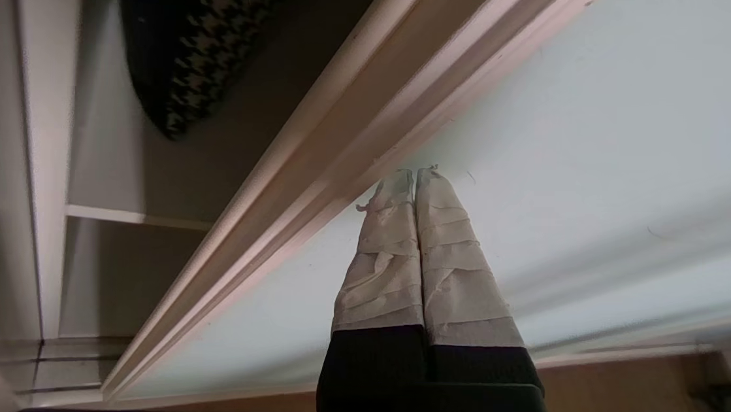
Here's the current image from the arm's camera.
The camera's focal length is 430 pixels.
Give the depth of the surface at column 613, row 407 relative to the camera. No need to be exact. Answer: Looks like 149 centimeters.
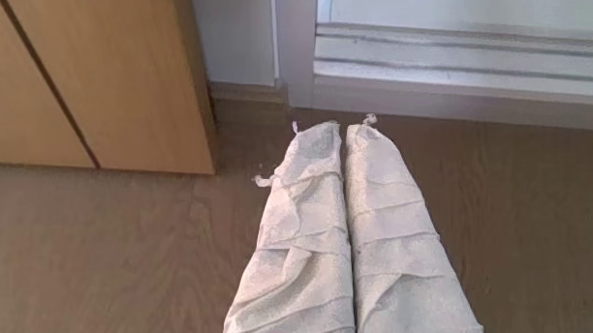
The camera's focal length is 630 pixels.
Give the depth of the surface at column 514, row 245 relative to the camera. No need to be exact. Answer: Looks like 82 centimeters.
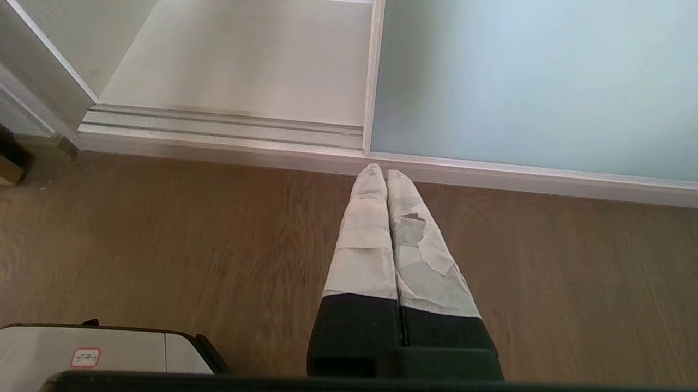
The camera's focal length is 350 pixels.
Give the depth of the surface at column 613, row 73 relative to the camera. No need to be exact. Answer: Looks like 57 centimeters.
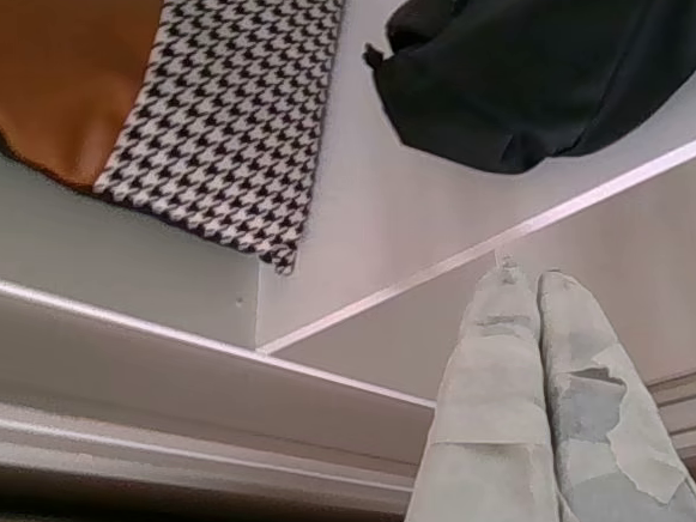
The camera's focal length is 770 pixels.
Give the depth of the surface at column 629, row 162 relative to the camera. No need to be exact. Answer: Looks like 55 centimeters.
